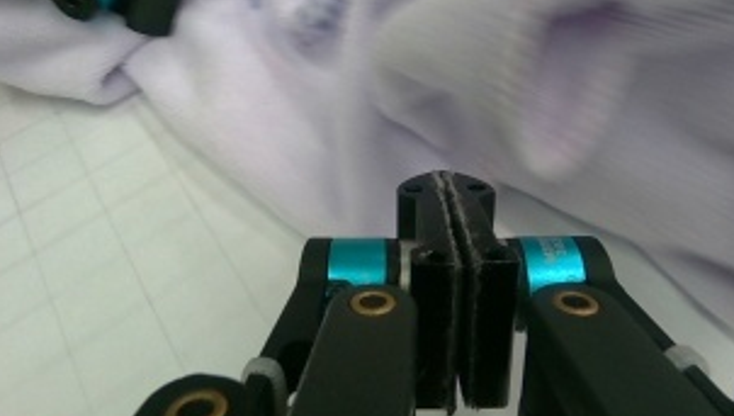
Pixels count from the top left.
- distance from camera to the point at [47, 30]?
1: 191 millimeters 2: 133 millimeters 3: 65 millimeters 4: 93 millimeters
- 1
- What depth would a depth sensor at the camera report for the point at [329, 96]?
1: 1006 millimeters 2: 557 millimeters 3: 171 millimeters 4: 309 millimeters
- 3
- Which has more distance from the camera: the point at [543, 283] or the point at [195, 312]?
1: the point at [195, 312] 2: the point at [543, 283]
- 1
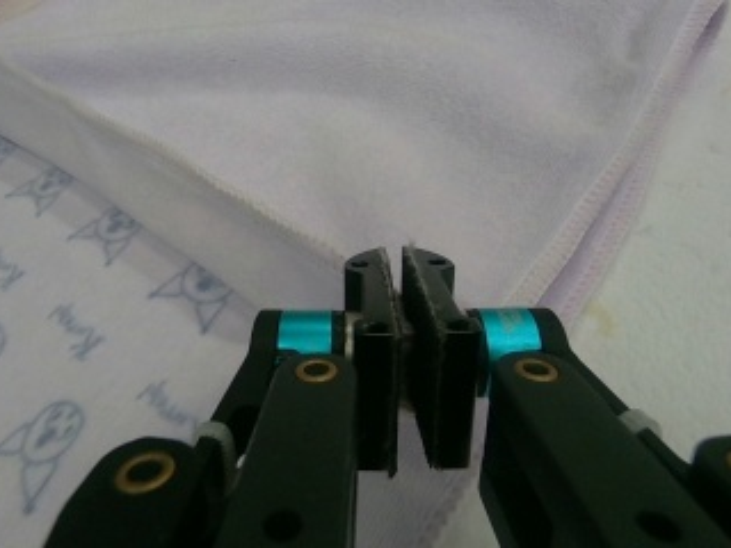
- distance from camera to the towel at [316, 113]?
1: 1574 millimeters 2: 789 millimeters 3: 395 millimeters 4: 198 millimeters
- 4
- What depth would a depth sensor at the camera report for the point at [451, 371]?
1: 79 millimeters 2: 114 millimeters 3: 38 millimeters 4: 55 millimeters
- 1
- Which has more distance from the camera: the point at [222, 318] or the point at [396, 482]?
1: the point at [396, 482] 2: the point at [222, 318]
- 2
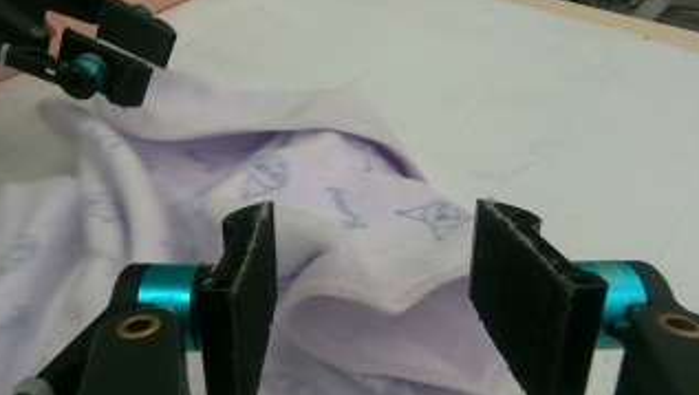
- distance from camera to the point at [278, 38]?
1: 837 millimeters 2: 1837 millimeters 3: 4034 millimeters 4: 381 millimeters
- 4
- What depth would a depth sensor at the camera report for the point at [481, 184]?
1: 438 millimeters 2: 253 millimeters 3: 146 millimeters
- 2
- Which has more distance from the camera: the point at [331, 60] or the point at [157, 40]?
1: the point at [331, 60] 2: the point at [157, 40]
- 1
